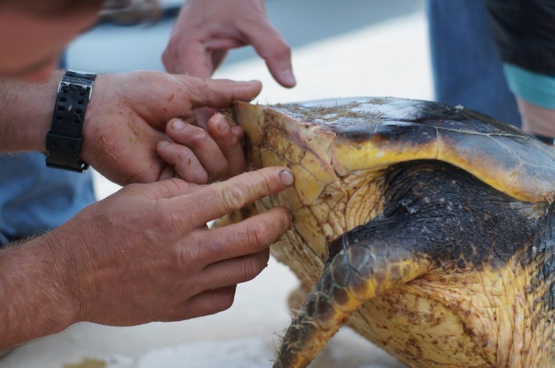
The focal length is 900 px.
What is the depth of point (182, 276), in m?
0.556
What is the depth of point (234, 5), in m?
0.781
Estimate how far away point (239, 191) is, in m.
0.560
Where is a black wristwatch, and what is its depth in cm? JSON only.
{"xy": [69, 122], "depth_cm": 64.2}
